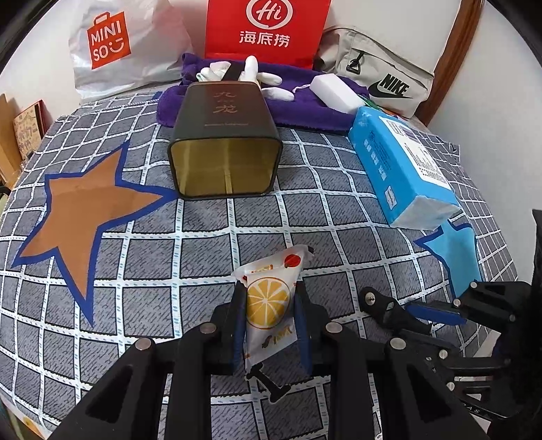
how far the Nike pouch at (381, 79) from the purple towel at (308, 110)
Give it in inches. The vector from the Nike pouch at (381, 79) to the purple towel at (308, 110) has a length of 12.1 in.
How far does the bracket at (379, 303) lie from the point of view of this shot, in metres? The range from the camera to the bracket at (379, 303) is 0.138 m.
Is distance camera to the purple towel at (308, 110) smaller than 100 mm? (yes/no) no
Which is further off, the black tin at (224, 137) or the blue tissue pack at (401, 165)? Ranking the black tin at (224, 137) and the blue tissue pack at (401, 165) by depth, the farther comes out as the blue tissue pack.
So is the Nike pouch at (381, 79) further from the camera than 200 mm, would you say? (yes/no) yes
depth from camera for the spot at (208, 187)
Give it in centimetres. From the viewpoint of this photo, the spot at (208, 187) is 16.5 cm away.
